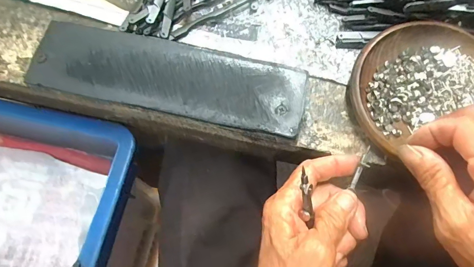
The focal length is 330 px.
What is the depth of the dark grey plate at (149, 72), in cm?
25.5
